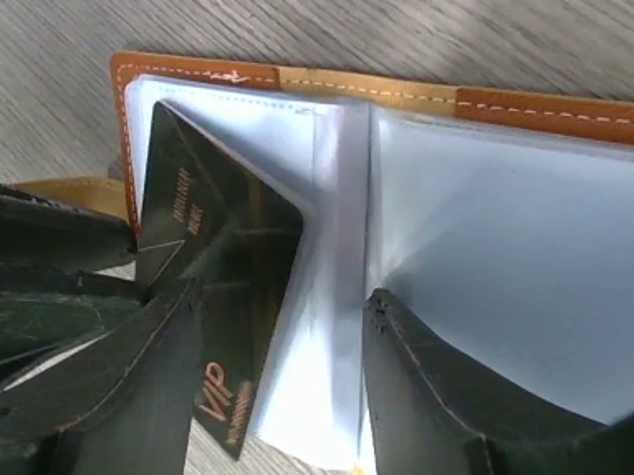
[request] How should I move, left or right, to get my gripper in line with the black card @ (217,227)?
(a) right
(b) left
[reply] b
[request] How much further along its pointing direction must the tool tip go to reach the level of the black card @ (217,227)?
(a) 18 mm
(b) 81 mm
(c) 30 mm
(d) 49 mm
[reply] a
